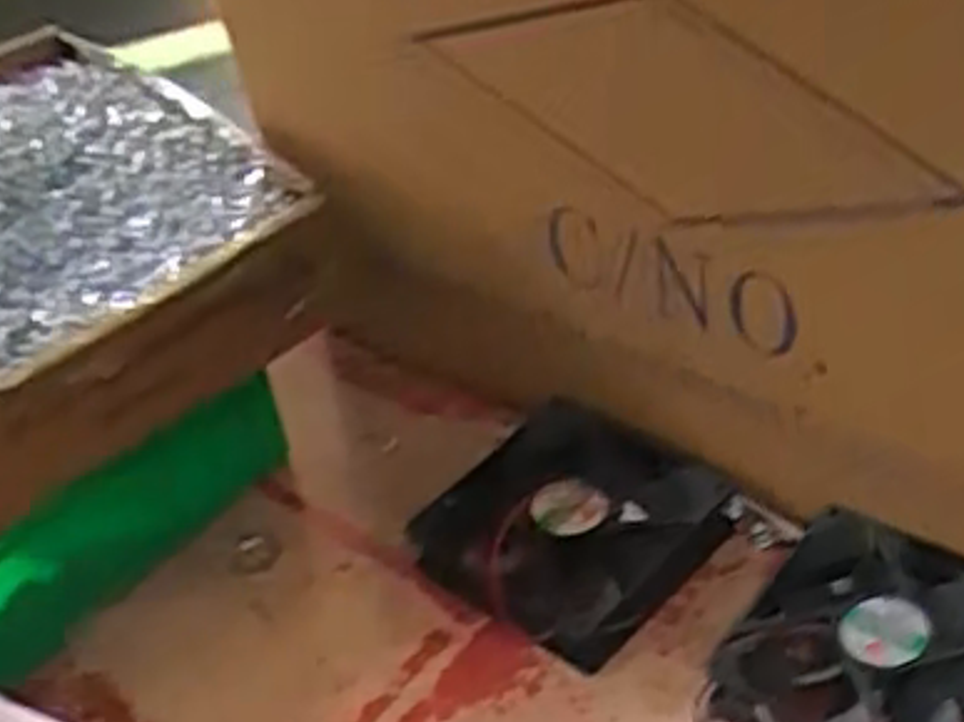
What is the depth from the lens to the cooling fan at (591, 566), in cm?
56.1
